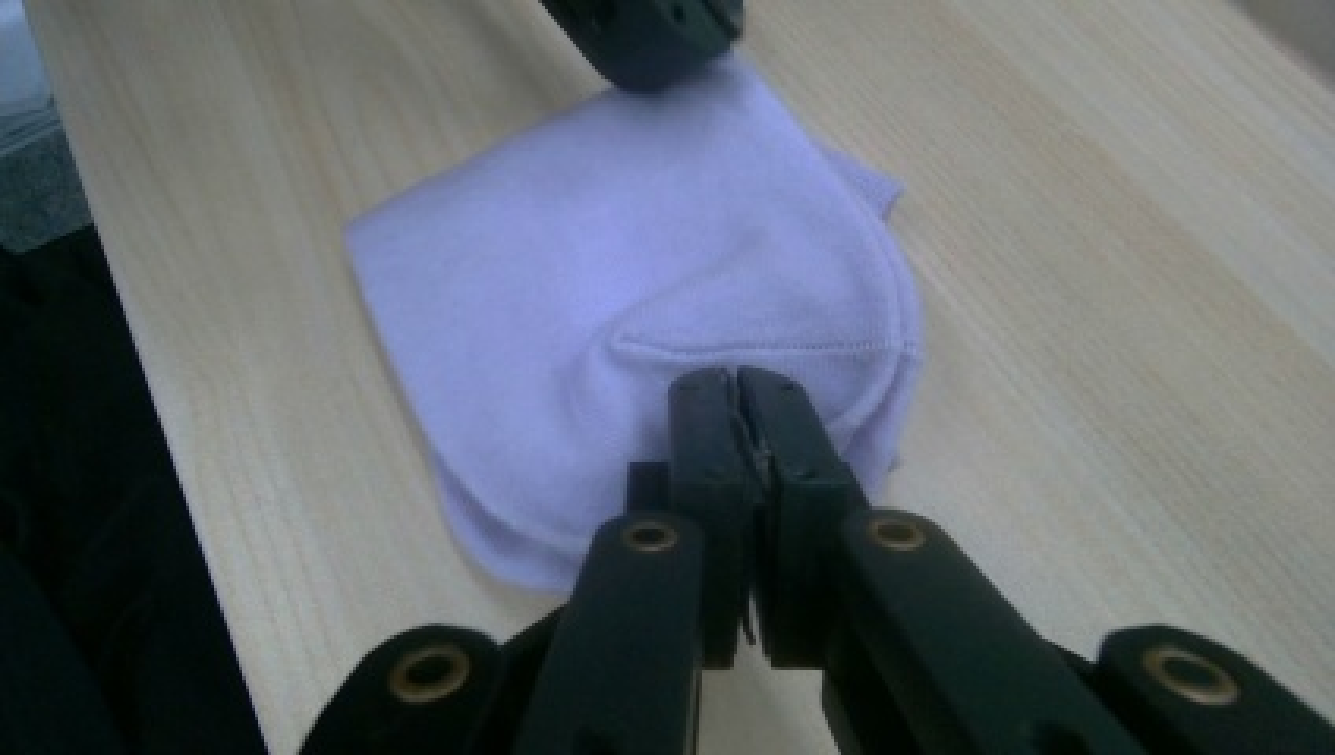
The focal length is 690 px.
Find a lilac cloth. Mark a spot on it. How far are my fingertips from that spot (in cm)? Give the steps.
Where the fingertips would meet: pixel (720, 417), depth ≈ 11.2 cm
Lilac cloth: pixel (656, 243), depth ≈ 11.0 cm
Ahead = object depth - fingertip depth = 11.0 - 11.2 = -0.2 cm
Right of the fingertips ≈ -1.0 cm
Down from the fingertips ≈ -2.8 cm
Straight-line distance = √(ahead² + right² + down²) = √((-0.2)² + (-1.0)² + (-2.8)²) = 3.0 cm
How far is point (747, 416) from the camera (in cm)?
8.3
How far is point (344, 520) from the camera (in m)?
0.125
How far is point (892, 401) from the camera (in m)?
0.093
